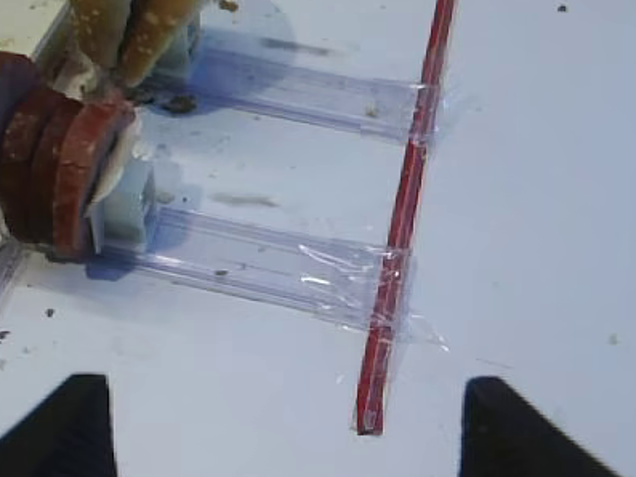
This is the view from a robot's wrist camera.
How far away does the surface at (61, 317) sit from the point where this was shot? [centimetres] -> about 32.7 cm
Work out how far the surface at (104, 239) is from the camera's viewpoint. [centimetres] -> about 33.2 cm
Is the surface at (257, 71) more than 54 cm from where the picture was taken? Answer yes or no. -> no
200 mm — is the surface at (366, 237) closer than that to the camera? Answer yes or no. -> no
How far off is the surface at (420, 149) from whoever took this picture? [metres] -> about 0.395 m
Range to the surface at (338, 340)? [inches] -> about 13.0 in
